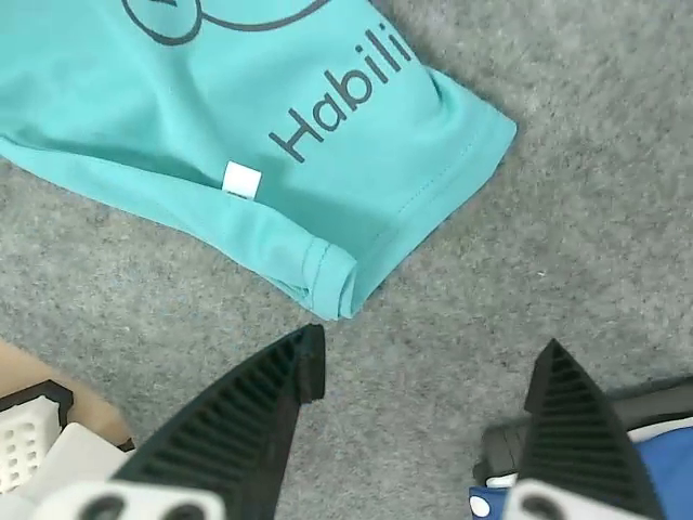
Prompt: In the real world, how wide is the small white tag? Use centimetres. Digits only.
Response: 1.4

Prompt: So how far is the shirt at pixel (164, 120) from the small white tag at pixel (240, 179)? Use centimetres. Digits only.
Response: 3.8

